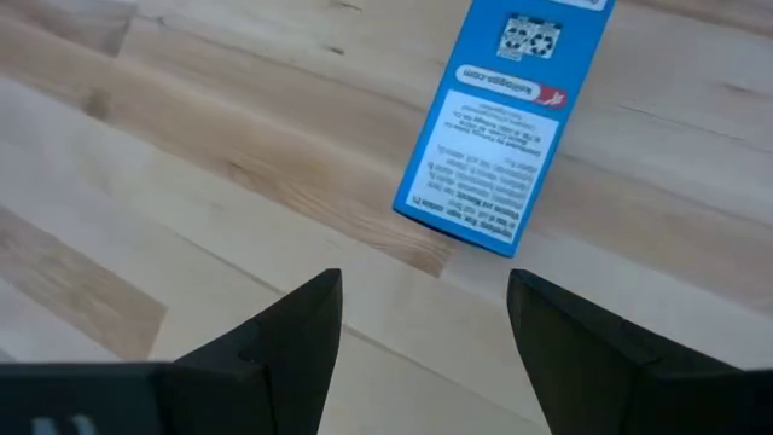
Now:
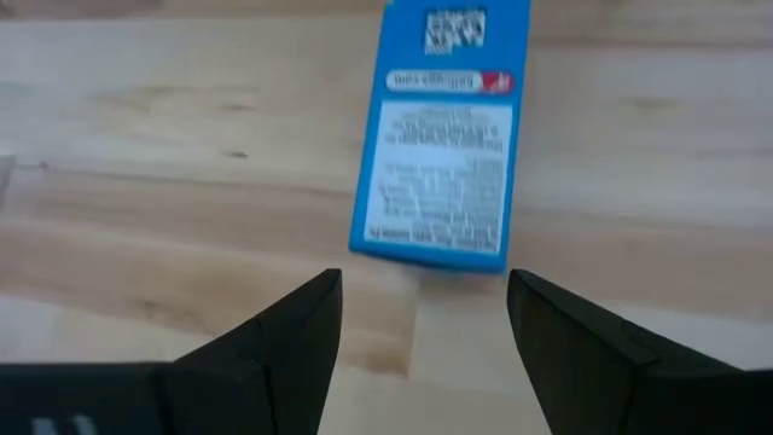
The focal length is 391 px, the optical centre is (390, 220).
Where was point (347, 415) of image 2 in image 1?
[379, 294]
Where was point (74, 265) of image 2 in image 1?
[174, 116]
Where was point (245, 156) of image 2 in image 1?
[342, 53]
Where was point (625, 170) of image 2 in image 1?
[689, 152]
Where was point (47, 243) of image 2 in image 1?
[154, 91]
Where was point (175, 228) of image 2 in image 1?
[267, 105]
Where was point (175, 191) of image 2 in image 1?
[273, 71]
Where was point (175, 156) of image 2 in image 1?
[279, 39]
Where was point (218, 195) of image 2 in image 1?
[310, 83]
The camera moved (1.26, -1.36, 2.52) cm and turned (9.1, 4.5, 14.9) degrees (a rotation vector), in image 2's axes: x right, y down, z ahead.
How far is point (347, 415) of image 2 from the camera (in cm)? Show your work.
Same point in image 1: (379, 294)
Lens distortion: small
With the camera's turn undone = (379, 294) rotated by (-9.1, -4.5, -14.9) degrees = (376, 365)
Shift in y = 365 - 415 = -50 px
Pixels from centre = 365 - 220 = 145 px
Depth = (focal length * move down - pixels from centre * move ahead) / shift = (391 * (-1.36) - 145 * 2.52) / (-50) = (-531.76 - 365.4) / (-50) = -897.16 / (-50) = 17.9 cm
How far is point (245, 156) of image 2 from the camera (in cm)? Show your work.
Same point in image 1: (342, 53)
Lens distortion: small
With the camera's turn undone = (342, 53) rotated by (-9.1, -4.5, -14.9) degrees = (282, 140)
Shift in x = 282 - 245 = 37 px
Pixels from centre = 282 - 390 = -108 px
Depth = (focal length * move right - pixels from centre * move ahead) / shift = (391 * 1.26 - (-108) * 2.52) / 37 = (492.66 - (-272.16)) / 37 = 764.82 / 37 = 20.7 cm
